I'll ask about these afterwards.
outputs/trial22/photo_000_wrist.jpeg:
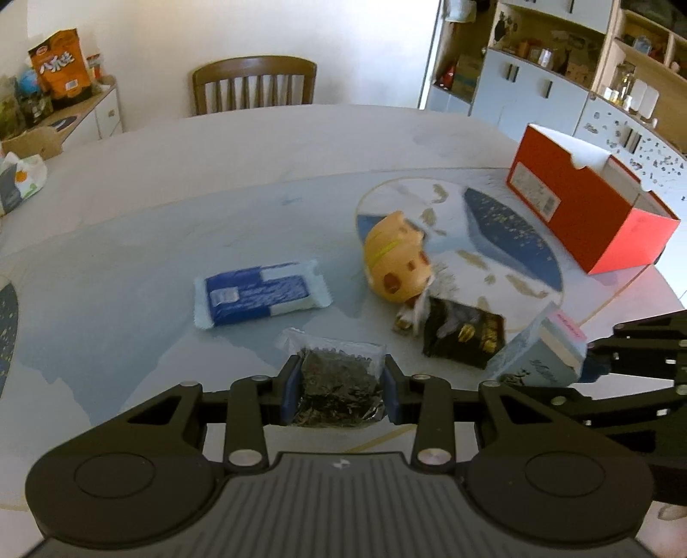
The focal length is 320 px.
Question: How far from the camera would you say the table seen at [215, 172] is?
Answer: Roughly 14.5 inches

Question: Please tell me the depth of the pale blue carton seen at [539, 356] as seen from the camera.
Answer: Roughly 5.0 inches

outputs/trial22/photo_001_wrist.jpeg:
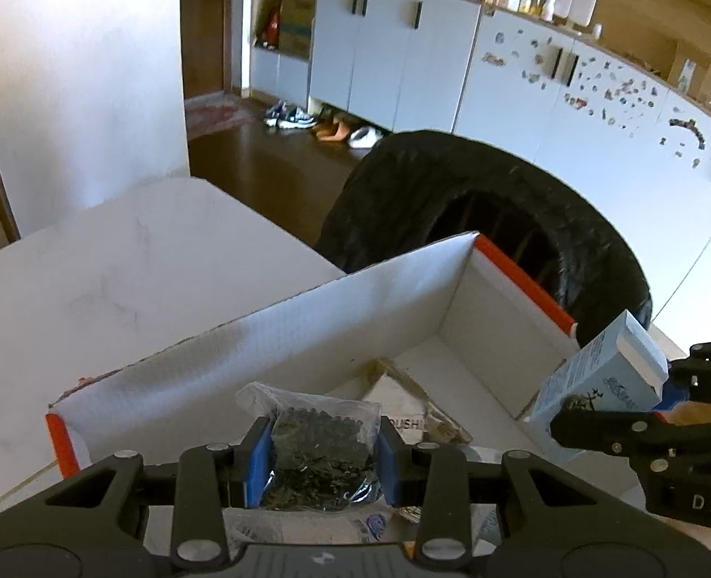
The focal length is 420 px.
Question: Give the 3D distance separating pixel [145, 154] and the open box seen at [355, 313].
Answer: Roughly 43.5 inches

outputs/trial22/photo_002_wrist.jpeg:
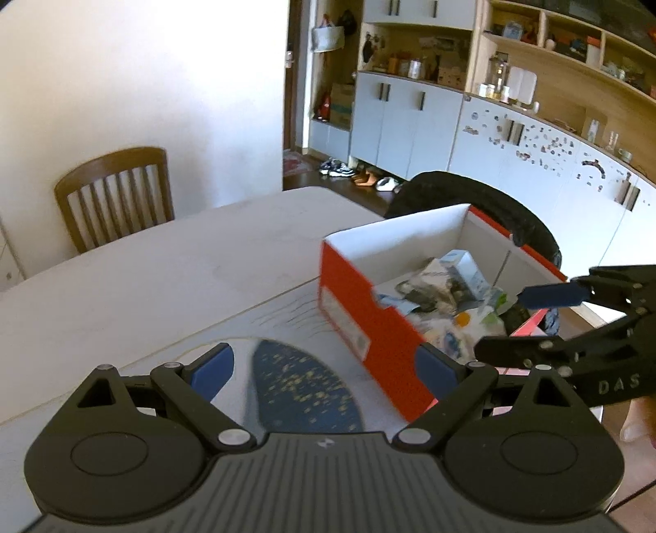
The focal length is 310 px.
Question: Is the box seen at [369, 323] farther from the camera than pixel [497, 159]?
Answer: No

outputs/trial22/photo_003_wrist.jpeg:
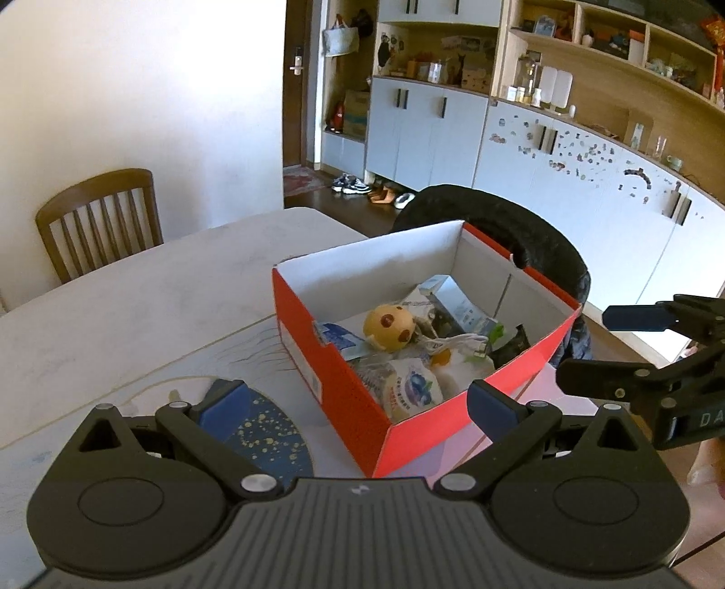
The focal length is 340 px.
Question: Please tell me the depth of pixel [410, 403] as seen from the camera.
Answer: Roughly 11.7 inches

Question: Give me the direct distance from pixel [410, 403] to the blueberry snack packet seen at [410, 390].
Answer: Roughly 0.5 inches

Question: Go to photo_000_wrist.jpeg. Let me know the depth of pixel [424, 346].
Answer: Roughly 8.6 inches

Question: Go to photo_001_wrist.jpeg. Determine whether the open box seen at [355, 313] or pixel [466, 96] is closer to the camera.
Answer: The open box seen at [355, 313]

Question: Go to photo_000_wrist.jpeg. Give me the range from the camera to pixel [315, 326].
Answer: Roughly 9.2 inches

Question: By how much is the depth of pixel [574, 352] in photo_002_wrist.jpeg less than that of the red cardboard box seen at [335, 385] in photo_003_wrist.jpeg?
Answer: 6.7 inches

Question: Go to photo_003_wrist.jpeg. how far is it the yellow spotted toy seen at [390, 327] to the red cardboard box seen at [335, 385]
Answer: Roughly 3.0 inches

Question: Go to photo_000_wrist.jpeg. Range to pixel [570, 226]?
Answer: Roughly 13.3 inches

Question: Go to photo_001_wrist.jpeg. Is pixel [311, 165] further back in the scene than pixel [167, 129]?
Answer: Yes

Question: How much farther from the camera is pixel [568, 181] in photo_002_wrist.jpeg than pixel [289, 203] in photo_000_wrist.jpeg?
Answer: 38.6 inches

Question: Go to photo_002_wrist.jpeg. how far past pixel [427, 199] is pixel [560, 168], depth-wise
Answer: Roughly 20.2 inches

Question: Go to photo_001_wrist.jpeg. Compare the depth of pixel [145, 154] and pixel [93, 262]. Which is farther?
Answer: Pixel [145, 154]

